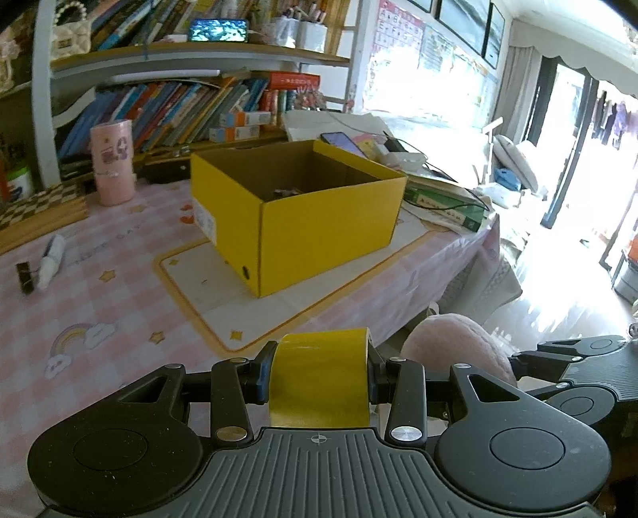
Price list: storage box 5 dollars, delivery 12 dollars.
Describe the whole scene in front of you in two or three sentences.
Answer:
A table with a checked cloth stands in a bright room, holding an open cardboard box, a tumbler and various small items. Shelves packed with books rise behind it, and sunlight comes in through a glass door on the right. In the foreground, black gripper jaws are around a shiny roll-shaped object.
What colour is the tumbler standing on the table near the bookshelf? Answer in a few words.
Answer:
Light pink.
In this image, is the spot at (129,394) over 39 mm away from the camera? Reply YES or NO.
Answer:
YES
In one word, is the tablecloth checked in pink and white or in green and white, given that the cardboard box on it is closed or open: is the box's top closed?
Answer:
Open.
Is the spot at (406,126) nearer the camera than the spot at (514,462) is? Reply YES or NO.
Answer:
NO
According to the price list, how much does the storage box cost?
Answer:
The storage box costs 5 dollars.
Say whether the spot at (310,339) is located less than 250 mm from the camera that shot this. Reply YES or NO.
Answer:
YES
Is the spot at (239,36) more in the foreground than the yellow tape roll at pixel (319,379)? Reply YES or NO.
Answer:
NO
